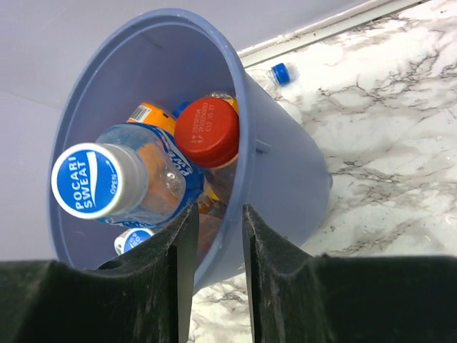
What distance is the blue-capped bottle at [131, 179] from the robot's fingertips? It measures 2.1 in.
What distance is the bin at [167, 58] from the robot's fingertips? It measures 7.6 in.
